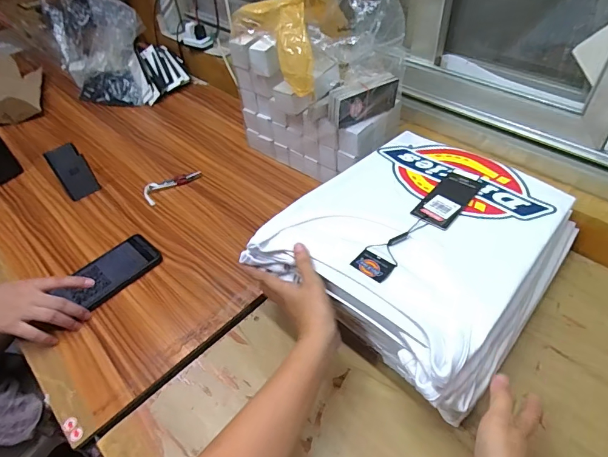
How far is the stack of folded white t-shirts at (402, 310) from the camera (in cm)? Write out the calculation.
Edges: (262, 225), (481, 395)
True size ≈ 34.7 cm
Size in pixels = sqrt((481 - 262)^2 + (395 - 225)^2) = 277 px
Focal length ≈ 400 px
Distance from the camera = focal length * true size / size in pixels = 400 * 34.7 / 277 = 50.1 cm
